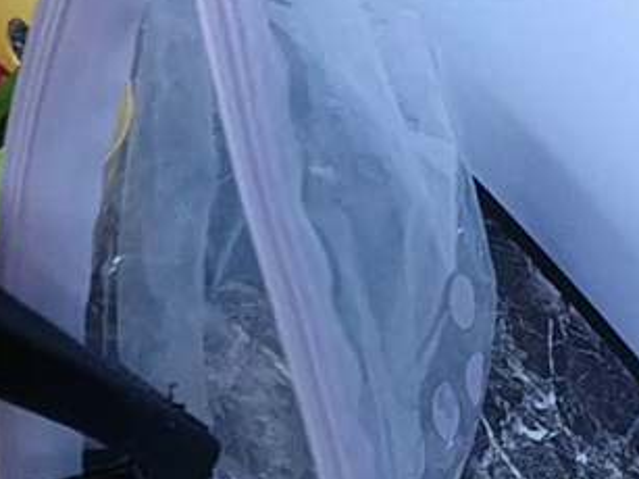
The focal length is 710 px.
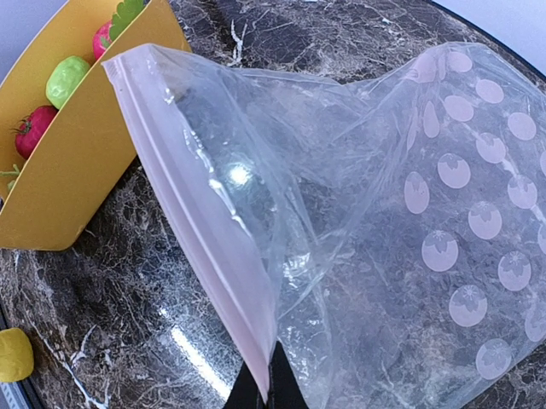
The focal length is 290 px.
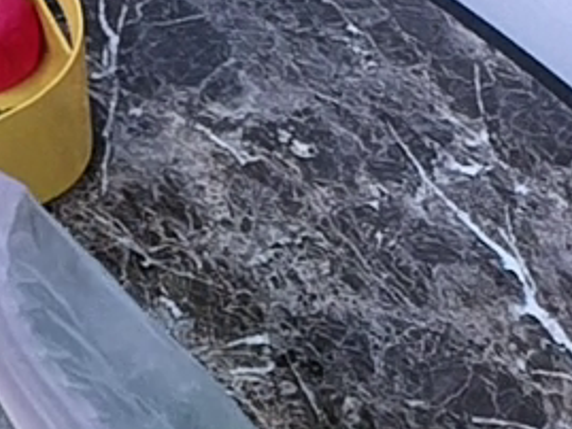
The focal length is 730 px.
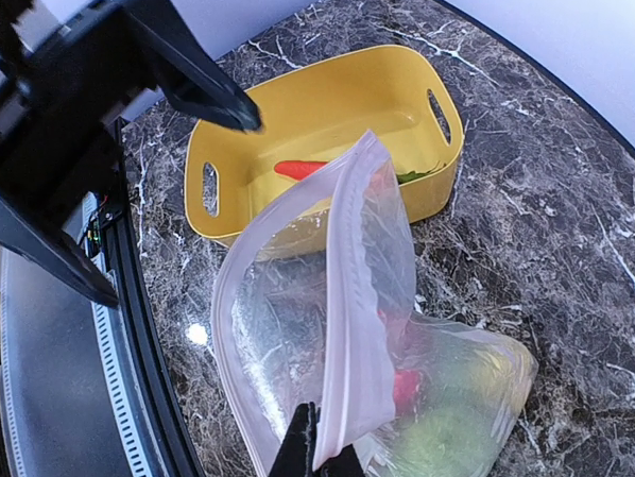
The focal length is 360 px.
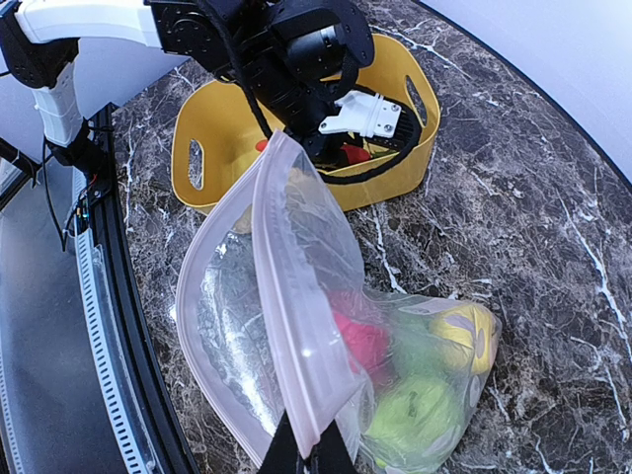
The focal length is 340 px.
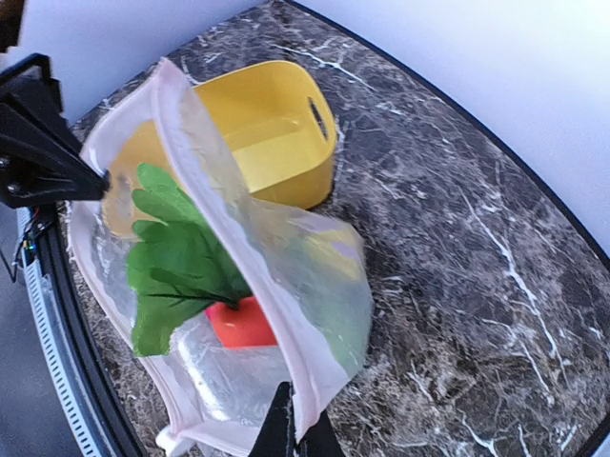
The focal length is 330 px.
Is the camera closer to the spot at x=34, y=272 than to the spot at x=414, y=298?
No.
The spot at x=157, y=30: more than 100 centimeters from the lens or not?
No.
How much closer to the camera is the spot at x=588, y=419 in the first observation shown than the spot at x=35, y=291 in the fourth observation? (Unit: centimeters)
18.5 centimeters.
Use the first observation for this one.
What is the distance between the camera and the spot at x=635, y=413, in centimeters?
44.4 centimeters.
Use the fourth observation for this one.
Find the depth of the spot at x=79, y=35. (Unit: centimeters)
11.1 centimeters.
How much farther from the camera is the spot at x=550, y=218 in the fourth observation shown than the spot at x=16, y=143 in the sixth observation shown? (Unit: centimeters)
26.2 centimeters.
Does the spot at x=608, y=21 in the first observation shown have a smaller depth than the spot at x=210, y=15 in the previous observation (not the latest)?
No.
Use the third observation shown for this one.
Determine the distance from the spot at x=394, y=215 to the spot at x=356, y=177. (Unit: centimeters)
3.4 centimeters.
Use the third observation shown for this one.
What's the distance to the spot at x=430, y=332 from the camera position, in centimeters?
41.1 centimeters.
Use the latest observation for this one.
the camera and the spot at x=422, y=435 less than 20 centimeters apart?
No.
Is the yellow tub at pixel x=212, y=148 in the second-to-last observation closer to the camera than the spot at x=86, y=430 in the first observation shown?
No.
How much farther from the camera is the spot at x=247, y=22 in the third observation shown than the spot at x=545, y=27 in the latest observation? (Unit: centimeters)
23.6 centimeters.
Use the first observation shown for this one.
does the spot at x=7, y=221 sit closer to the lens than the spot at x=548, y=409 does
Yes.
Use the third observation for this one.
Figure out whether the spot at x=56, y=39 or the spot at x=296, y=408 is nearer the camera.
The spot at x=296, y=408.
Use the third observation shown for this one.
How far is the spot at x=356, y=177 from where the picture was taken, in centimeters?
45.3 centimeters.
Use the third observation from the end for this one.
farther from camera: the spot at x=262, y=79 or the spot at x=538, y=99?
The spot at x=262, y=79.
